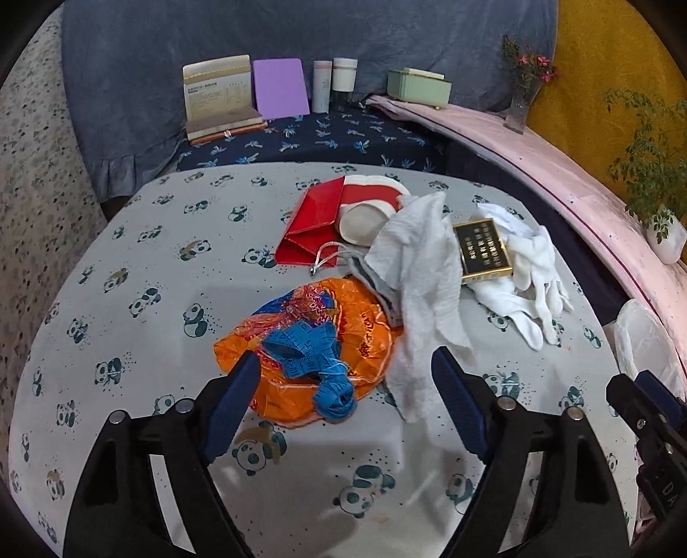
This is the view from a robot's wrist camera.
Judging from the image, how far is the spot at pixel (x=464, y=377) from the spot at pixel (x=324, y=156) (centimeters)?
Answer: roughly 53.6 centimeters
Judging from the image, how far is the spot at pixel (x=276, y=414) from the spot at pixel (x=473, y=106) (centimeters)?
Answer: roughly 129.0 centimeters
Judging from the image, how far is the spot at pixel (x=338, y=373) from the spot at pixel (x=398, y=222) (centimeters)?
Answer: roughly 11.3 centimeters
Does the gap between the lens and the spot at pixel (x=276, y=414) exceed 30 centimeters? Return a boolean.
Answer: false
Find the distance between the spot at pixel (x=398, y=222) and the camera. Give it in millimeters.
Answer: roughly 185 millimeters
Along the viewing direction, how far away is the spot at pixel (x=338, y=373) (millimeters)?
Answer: roughly 134 millimeters
